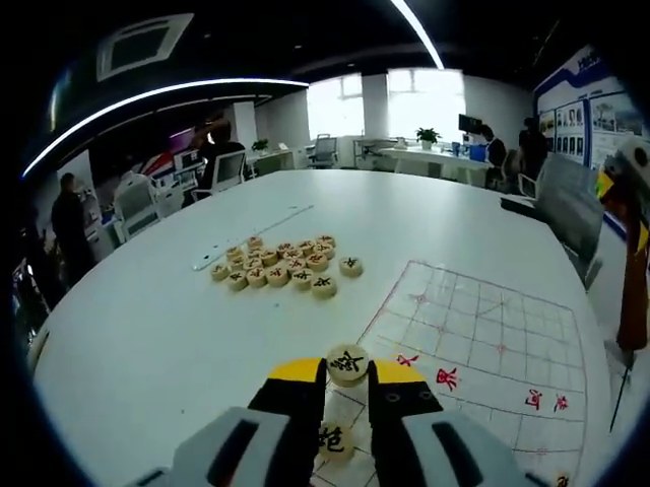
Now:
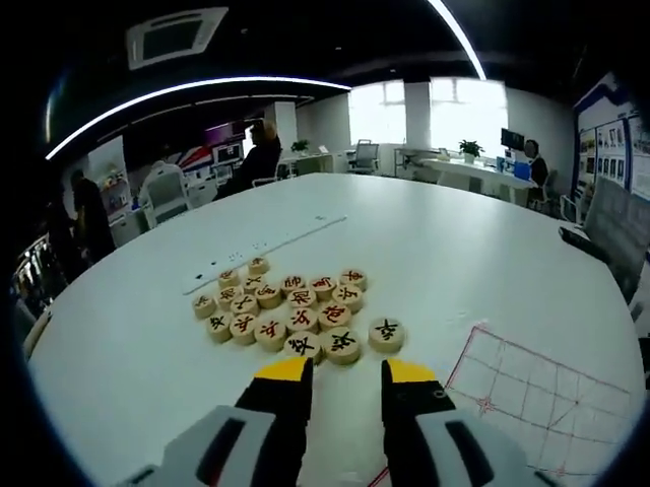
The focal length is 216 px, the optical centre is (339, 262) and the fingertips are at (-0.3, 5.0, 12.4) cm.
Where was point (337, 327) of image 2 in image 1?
[318, 267]
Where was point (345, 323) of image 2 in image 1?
[324, 263]
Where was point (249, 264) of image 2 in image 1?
[247, 241]
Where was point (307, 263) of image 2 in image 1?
[291, 236]
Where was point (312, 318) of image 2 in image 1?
[302, 262]
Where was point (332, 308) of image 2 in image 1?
[314, 256]
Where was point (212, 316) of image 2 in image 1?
[230, 275]
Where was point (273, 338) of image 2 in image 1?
[279, 277]
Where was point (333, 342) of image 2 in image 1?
[317, 279]
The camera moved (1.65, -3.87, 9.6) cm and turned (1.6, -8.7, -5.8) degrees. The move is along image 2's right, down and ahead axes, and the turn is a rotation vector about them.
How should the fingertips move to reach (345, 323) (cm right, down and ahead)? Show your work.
In image 1: (324, 263)
Lens distortion: small
With the camera's turn undone = (324, 263) rotated by (-1.6, 8.7, 5.8) degrees = (356, 269)
Parallax in y = 269 − 323 = -54 px
Pixels from centre = 269 − 262 = 7 px
Depth = (focal length × move down − pixels from centre × move ahead) ÷ parallax = (216 × (-3.87) − 7 × 9.6) ÷ (-54) = (-835.92 − 67.2) ÷ (-54) = -903.12 ÷ (-54) = 16.7 cm
Right of the camera = (x − centre x) × depth ÷ focal length = (345 − 339) × 16.7 ÷ 216 = 0.5 cm
Down from the camera = (y − centre y) × depth ÷ focal length = (323 − 262) × 16.7 ÷ 216 = 4.7 cm
Offset = (right, down, depth) − fingertips = (0.5, 4.7, 16.7) − (-0.3, 5.0, 12.4) = (0.8, -0.3, 4.3) cm
Is that point where the fingertips would close? no
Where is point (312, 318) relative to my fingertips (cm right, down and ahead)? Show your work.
In image 1: (302, 262)
Lens distortion: small
With the camera's turn undone = (302, 262) rotated by (-1.6, 8.7, 5.8) degrees = (335, 266)
Parallax in y = 266 − 318 = -52 px
Pixels from centre = 266 − 262 = 4 px
Depth = (focal length × move down − pixels from centre × move ahead) ÷ parallax = (216 × (-3.87) − 4 × 9.6) ÷ (-52) = (-835.92 − 38.4) ÷ (-52) = -874.32 ÷ (-52) = 16.8 cm
Right of the camera = (x − centre x) × depth ÷ focal length = (312 − 339) × 16.8 ÷ 216 = -2.1 cm
Down from the camera = (y − centre y) × depth ÷ focal length = (318 − 262) × 16.8 ÷ 216 = 4.4 cm
Offset = (right, down, depth) − fingertips = (-2.1, 4.4, 16.8) − (-0.3, 5.0, 12.4) = (-1.8, -0.6, 4.4) cm
Is that point where the fingertips would close? no
